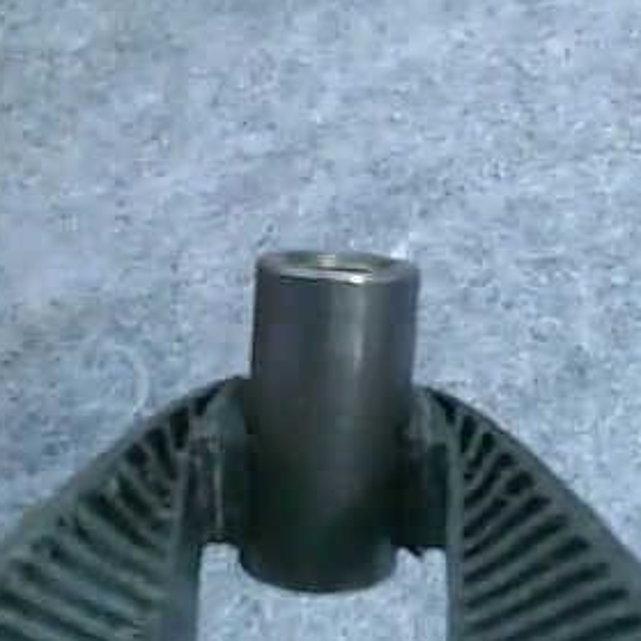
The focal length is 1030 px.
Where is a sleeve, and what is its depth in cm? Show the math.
Location: (331, 352)
Opposite edges: (248, 417), (404, 428)
Apparent size = √((404 − 248)² + (428 − 417)²) = 156 px
Real size ≈ 1.7 cm
Distance = focal length × real size ÷ apparent size = 1030 × 1.7 ÷ 156 = 11.2 cm
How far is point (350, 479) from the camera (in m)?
0.112
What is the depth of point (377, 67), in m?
0.219
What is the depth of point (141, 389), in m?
0.201
